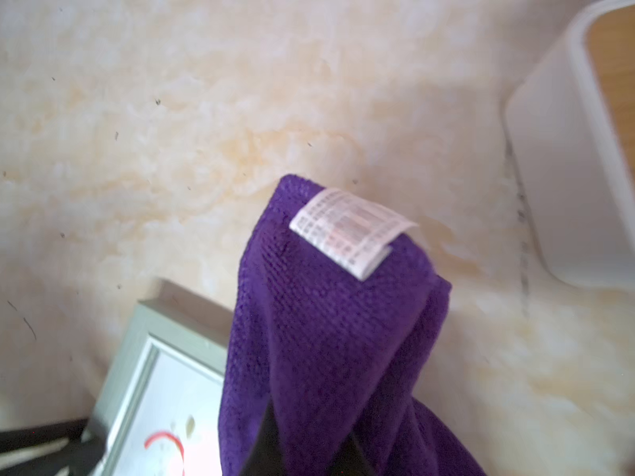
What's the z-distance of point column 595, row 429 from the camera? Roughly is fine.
16 cm.
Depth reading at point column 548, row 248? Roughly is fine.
17 cm.
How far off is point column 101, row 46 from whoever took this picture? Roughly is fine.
25 cm.
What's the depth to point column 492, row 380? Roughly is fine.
17 cm.
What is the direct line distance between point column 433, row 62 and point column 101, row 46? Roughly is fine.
32 cm.
